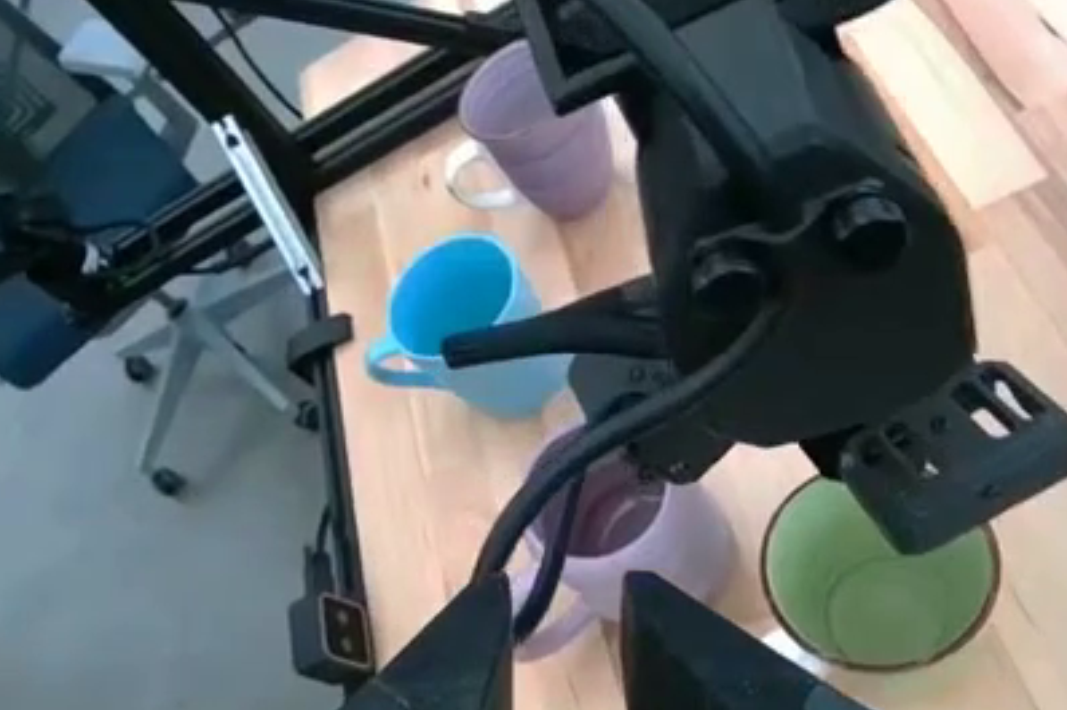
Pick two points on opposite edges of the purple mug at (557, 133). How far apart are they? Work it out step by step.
Real span ~ 10.1 cm
Edge pixels: (462, 121), (611, 140)
Span in the image = sqrt((611 - 462)**2 + (140 - 121)**2) = 150 px
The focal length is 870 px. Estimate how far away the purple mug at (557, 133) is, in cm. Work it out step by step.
Depth = focal length * real span / span in the image = 870 * 10.1 / 150 = 58.6 cm
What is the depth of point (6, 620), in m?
2.041
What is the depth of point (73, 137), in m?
1.744
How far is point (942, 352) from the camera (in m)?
0.181
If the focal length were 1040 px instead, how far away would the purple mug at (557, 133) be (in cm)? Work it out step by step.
Depth = focal length * real span / span in the image = 1040 * 10.1 / 150 = 70.0 cm
